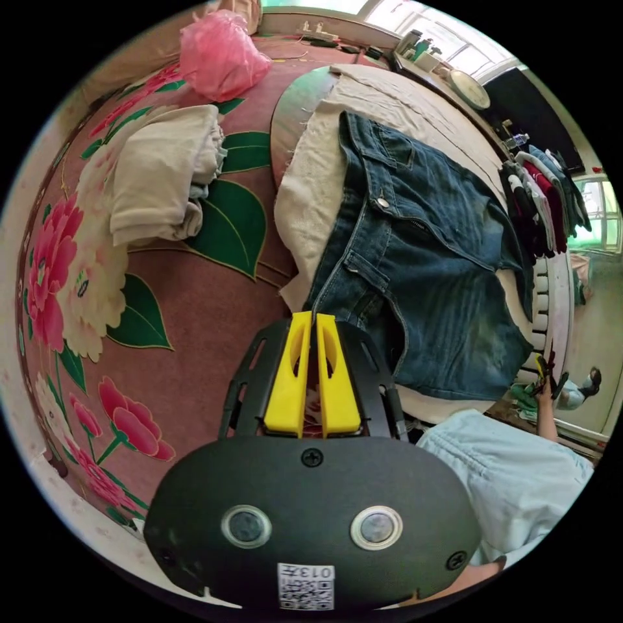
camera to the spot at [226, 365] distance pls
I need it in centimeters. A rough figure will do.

approx. 31 centimeters

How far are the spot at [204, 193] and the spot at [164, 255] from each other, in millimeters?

approx. 139 millimeters

